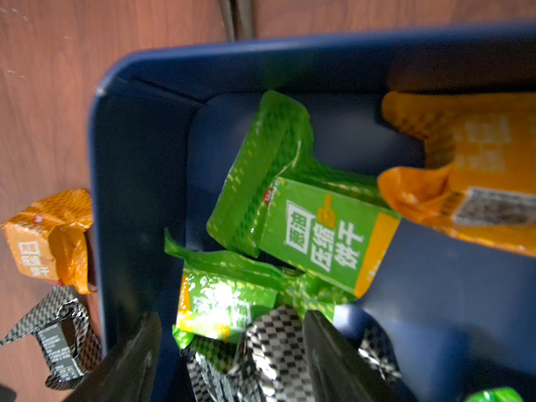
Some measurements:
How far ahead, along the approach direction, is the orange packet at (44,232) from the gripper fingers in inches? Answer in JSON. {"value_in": 1.8}
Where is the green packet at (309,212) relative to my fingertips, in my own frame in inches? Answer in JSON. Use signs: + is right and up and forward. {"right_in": 1.0, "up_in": 1.9, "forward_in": 0.3}
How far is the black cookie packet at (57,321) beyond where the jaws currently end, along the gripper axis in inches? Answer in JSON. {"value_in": 1.8}
